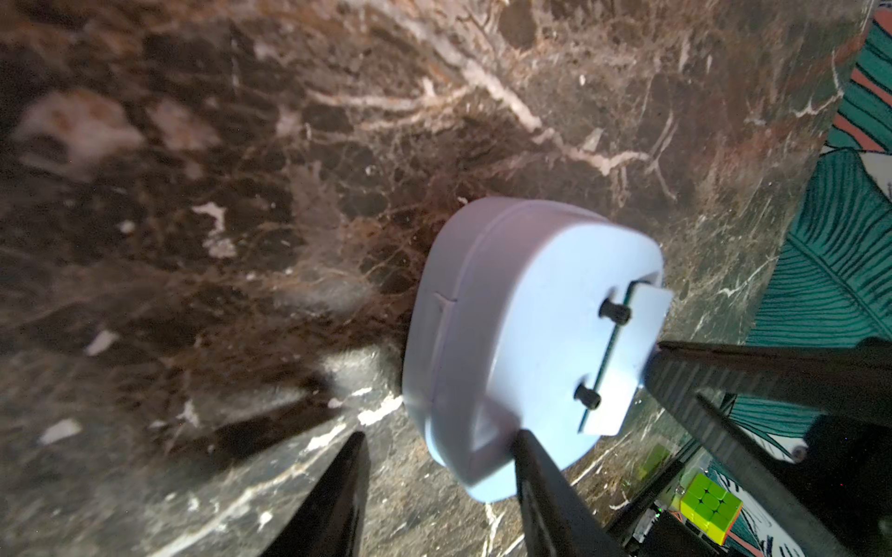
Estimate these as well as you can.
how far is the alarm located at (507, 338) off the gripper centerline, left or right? right 17 mm
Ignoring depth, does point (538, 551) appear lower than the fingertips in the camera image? yes
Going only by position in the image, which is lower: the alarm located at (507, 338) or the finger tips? the finger tips
